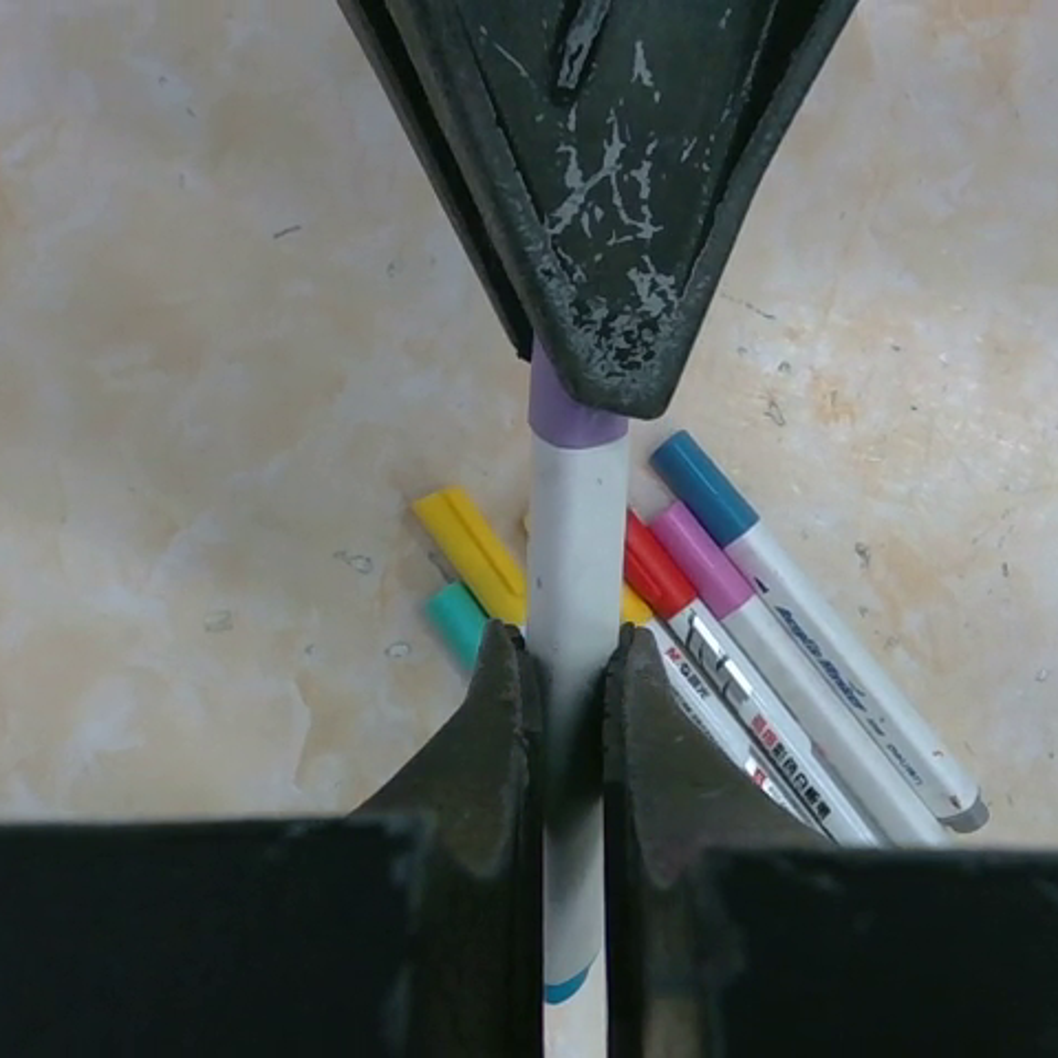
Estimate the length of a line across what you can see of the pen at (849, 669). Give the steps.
Real span: about 12.1 cm
Endpoints: (665, 444), (978, 826)
Span in pixels = sqrt((978 - 665)^2 + (826 - 444)^2) = 494 px
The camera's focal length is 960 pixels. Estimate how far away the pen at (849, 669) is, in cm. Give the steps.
Distance = focal length * real span / span in pixels = 960 * 12.1 / 494 = 23.5 cm
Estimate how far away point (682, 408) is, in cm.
25.1
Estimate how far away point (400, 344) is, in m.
0.252
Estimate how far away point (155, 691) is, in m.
0.242
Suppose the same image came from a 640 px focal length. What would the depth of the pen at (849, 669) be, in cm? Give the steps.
Distance = focal length * real span / span in pixels = 640 * 12.1 / 494 = 15.7 cm
